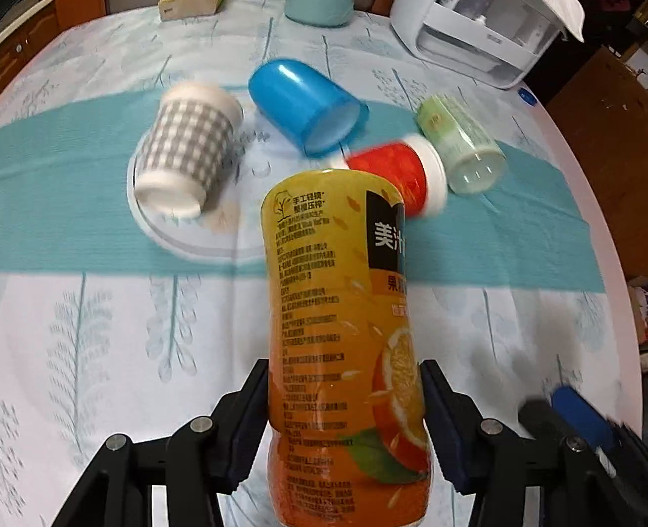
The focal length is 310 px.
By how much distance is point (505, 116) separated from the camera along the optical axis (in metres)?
0.405

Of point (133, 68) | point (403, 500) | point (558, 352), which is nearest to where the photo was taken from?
point (403, 500)

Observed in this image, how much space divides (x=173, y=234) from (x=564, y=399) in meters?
0.295

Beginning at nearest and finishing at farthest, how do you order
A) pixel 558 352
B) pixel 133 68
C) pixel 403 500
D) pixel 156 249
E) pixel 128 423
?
pixel 403 500
pixel 128 423
pixel 156 249
pixel 558 352
pixel 133 68

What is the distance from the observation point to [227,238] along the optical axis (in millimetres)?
215

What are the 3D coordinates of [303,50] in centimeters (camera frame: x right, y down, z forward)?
(-3.3, -29.5, 34.6)

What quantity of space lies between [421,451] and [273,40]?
18.75 inches

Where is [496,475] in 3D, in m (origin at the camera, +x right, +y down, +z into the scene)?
(0.039, 0.048, 0.048)

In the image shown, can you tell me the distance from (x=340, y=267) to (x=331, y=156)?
20.3cm

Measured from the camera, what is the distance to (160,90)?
0.880 feet

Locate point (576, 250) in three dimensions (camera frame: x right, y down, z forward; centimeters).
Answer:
(34.8, -2.8, 31.5)

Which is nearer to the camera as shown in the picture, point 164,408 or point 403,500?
point 403,500

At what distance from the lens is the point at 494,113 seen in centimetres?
39.7

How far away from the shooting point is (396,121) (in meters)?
0.314

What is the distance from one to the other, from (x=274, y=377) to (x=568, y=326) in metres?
0.337

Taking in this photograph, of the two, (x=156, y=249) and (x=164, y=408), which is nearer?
(x=164, y=408)

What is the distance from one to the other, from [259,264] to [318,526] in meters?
0.172

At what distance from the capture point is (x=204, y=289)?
0.646ft

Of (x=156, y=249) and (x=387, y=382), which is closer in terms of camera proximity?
(x=387, y=382)

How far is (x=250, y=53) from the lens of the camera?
12.71 inches

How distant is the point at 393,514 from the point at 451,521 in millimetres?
176

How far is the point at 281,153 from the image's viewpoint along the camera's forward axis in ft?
0.844

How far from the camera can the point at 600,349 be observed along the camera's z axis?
25.9 centimetres
